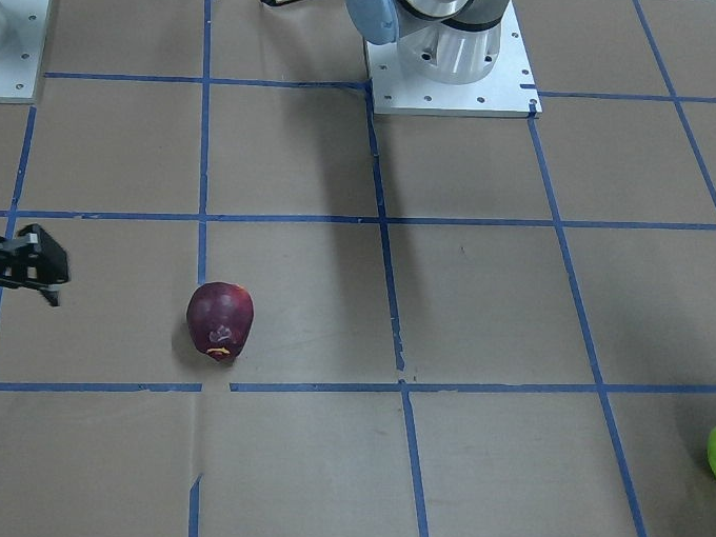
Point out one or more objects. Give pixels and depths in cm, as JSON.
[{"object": "dark red apple", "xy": [218, 314], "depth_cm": 82.8}]
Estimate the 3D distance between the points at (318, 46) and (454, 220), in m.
0.361
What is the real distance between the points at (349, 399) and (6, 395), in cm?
39.3
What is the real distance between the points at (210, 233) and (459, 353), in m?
0.348
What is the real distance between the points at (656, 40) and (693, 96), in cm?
12.0
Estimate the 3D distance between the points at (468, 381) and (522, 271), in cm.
18.0
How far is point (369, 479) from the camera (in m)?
0.807
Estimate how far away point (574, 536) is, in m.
0.790
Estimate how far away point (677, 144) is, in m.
1.081
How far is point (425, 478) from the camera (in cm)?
81.0
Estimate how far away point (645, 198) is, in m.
1.023
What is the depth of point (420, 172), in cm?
103.0
